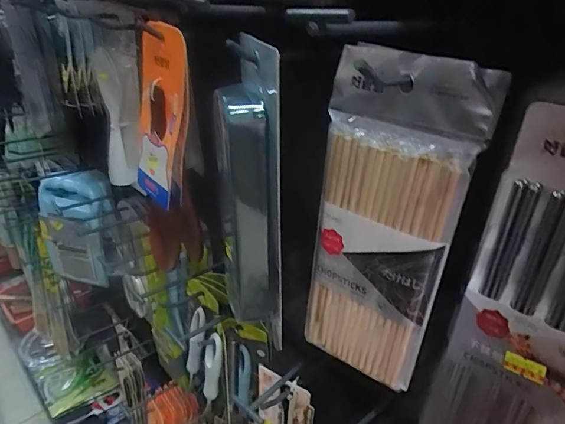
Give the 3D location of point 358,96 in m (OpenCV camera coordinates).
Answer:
(0.052, -0.078, 0.282)

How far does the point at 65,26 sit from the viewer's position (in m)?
0.596

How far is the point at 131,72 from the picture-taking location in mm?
589

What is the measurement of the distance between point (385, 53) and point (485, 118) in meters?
0.076

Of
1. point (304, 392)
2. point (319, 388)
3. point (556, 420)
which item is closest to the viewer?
point (556, 420)

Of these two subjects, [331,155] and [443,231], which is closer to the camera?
[443,231]

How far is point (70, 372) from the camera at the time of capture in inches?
58.75

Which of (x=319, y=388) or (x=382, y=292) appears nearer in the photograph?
(x=382, y=292)

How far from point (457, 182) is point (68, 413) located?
154.6 centimetres

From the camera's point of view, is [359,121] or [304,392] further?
[304,392]

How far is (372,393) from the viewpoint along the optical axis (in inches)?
27.83

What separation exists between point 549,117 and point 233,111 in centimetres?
20.0

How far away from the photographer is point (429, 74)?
0.251 m

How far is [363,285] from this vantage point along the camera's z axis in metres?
0.323

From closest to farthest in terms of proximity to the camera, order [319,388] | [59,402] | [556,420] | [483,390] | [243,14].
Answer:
[556,420] → [483,390] → [243,14] → [319,388] → [59,402]

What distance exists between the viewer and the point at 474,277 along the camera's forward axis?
0.259 meters

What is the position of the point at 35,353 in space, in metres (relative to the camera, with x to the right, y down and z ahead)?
(-0.933, 0.535, 1.577)

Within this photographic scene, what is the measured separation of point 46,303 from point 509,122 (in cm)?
138.4

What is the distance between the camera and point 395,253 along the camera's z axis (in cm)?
29.5

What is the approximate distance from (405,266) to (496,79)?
13.2 cm

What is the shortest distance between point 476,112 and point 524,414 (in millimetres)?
191

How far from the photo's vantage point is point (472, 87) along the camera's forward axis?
0.235 meters

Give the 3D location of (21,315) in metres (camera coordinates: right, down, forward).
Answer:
(-1.036, 0.409, 1.656)
